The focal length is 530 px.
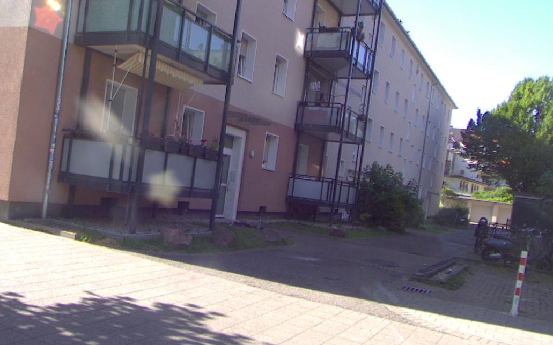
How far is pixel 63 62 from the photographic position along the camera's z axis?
10.5m

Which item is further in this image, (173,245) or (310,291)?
(173,245)

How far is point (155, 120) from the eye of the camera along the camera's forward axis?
13.6 metres

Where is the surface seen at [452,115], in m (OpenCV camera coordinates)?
(18.88, -5.87, 59.88)

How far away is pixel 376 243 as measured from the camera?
18.4 m

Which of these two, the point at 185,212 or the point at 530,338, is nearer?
the point at 530,338

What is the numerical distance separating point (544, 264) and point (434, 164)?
39665 mm

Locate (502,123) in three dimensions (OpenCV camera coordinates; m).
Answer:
(18.91, -3.94, 47.08)

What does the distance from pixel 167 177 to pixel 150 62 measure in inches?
93.5

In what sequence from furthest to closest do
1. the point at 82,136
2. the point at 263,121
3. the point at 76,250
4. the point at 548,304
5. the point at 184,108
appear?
the point at 263,121 > the point at 184,108 > the point at 82,136 > the point at 548,304 > the point at 76,250

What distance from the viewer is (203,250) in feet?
33.9

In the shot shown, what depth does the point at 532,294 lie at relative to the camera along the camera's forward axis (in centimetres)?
1042

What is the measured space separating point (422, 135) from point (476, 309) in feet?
133

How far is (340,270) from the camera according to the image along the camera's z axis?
10.5m

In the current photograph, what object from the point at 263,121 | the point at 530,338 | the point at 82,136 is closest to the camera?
the point at 530,338

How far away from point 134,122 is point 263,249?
14.3ft

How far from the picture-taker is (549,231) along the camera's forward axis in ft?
58.3

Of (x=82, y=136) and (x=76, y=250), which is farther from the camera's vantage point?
(x=82, y=136)

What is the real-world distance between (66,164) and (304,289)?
19.2 feet

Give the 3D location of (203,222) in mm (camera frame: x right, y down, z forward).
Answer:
(-2188, 1435, 15583)

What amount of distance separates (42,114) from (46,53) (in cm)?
117

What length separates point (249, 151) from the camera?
18.3m

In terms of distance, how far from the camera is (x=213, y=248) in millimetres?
10572
